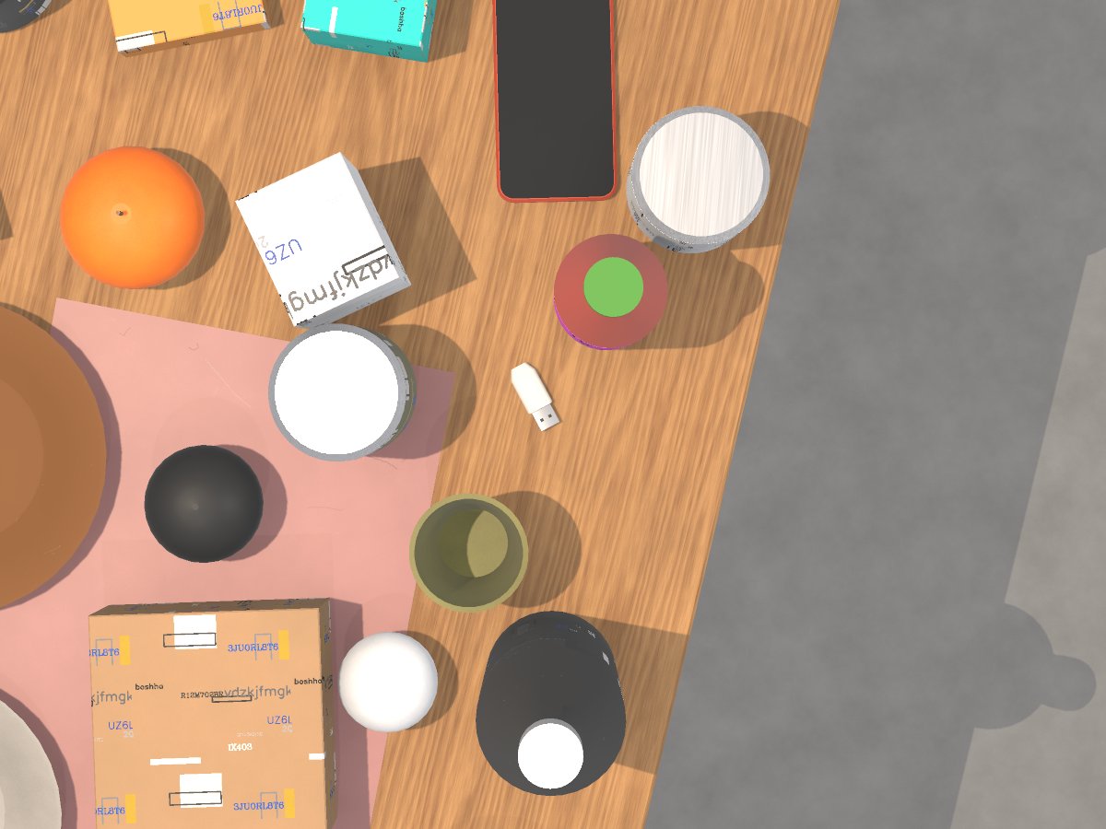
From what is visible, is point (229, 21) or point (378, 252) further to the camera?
point (229, 21)

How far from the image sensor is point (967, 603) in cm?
233.7

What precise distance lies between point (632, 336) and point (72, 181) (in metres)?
0.332

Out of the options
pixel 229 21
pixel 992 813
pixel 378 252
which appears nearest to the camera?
pixel 378 252

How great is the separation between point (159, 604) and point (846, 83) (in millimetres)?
1116

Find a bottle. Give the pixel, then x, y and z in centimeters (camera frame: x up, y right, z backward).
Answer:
(609, 292), at (6.1, 2.8, -124.5)

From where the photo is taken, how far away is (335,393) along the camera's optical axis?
1.324 meters

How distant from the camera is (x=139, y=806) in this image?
1.372 meters

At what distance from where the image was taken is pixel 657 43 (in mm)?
1431

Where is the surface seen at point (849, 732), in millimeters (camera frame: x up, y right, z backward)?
(-300, 280, -2339)

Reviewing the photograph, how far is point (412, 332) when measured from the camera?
1434mm

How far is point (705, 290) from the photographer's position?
4.702 feet

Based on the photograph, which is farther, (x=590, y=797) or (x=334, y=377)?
(x=590, y=797)

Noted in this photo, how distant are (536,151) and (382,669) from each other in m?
0.308

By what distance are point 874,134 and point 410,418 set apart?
1.016 metres

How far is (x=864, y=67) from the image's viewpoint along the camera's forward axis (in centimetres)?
232.9

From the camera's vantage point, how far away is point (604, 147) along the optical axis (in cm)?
142.4

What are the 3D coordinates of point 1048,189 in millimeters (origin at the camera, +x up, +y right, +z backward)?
(212, 466, -2330)
